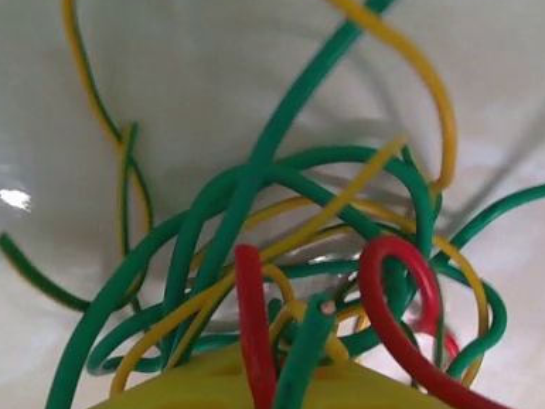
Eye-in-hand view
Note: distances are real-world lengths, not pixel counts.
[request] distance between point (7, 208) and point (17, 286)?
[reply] Roughly 1.6 cm.
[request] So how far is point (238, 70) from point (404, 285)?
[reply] Roughly 4.7 cm.
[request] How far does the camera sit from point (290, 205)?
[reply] Roughly 9.9 cm from the viewpoint.
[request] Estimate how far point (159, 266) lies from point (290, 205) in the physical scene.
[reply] Straight line: 2.7 cm.
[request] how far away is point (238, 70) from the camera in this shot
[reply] 8.9 cm or so.
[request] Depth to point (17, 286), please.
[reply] The camera is 10.0 cm from point (17, 286).
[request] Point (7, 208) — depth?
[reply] Maybe 9.3 cm.
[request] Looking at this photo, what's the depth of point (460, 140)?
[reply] About 10.4 cm from the camera.
